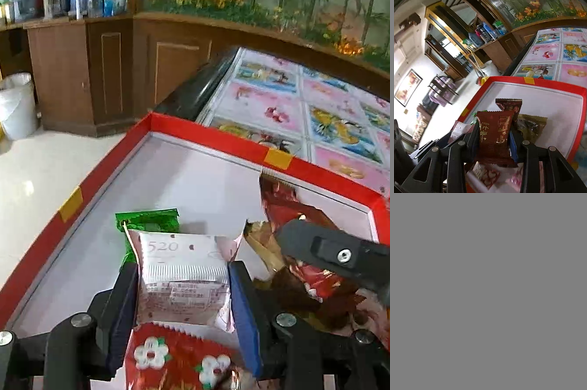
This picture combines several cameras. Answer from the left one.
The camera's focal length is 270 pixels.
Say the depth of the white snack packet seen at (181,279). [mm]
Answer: Around 100mm.
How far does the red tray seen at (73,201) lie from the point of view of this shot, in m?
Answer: 0.172m, roughly.
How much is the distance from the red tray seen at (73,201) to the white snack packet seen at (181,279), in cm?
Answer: Just about 11.0cm.
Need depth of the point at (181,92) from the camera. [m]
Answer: It's 0.399m away.
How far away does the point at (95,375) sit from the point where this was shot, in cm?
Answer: Its depth is about 5.8cm.
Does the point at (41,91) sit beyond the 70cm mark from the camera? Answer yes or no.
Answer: Yes
